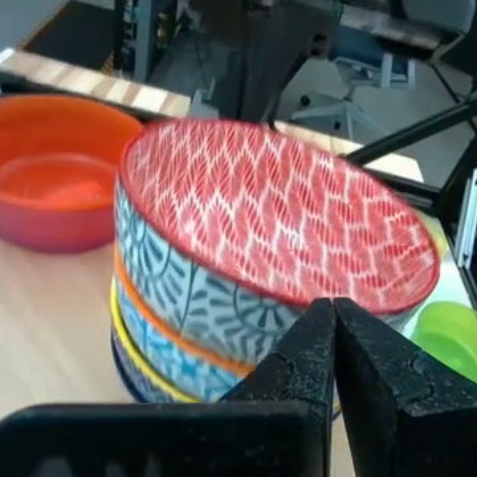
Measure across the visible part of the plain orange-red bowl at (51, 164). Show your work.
Physical span ≈ 10.2 cm
Edges: (12, 243), (53, 95)
Span in pixels = √((53 - 12)² + (243 - 95)²) = 154 px
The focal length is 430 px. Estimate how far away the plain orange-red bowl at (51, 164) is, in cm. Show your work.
Distance from the camera = focal length × physical span / span in pixels = 430 × 10.2 / 154 = 28.5 cm
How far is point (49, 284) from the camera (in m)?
0.254
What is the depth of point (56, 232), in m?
0.253
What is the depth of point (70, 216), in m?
0.244
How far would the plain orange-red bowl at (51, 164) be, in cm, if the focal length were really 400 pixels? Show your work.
Distance from the camera = focal length × physical span / span in pixels = 400 × 10.2 / 154 = 26.5 cm
